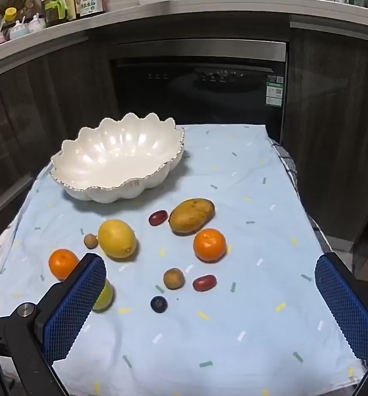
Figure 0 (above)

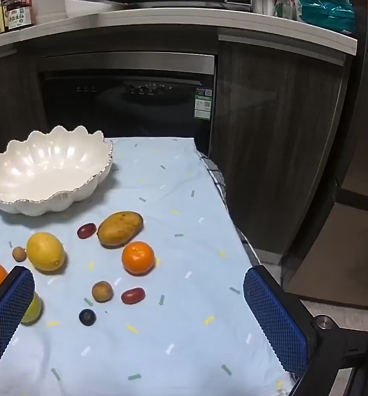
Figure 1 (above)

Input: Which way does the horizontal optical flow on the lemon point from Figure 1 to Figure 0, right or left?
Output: right
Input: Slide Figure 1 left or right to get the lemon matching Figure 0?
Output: right
